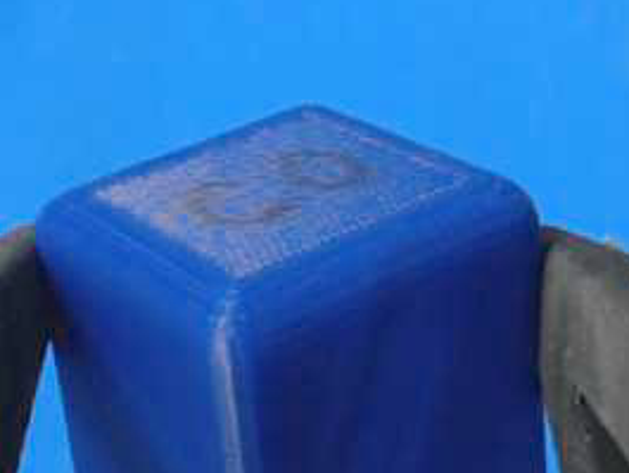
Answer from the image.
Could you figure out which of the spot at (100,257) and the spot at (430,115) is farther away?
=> The spot at (430,115).
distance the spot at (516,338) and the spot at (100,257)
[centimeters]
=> 4.0 centimetres.
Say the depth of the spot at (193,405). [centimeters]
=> 13.4 centimetres.
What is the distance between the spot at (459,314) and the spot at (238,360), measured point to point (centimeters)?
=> 2.5 centimetres.
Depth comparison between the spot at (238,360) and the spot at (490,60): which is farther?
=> The spot at (490,60).
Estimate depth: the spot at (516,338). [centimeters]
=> 14.8 centimetres.
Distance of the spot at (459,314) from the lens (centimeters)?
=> 14.2 centimetres.
